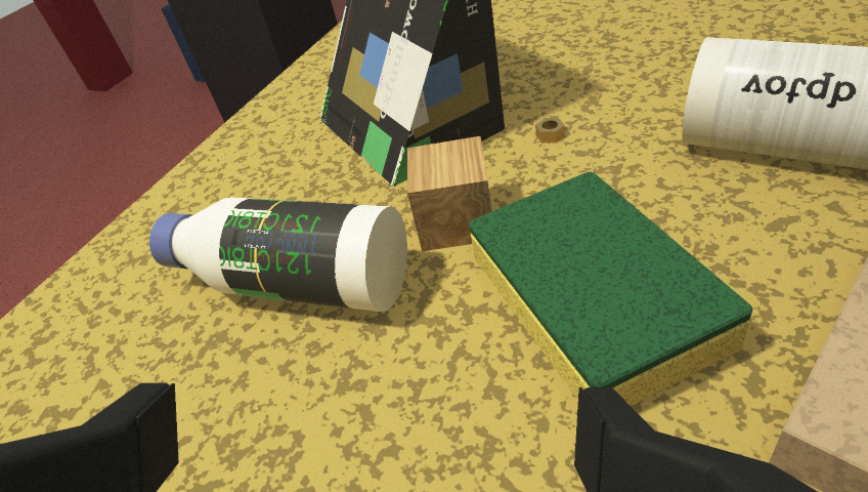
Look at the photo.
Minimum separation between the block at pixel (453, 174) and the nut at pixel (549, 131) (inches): 2
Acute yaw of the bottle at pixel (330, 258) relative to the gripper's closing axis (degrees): 17
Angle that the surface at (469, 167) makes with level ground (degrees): 0
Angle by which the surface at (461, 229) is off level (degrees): 90
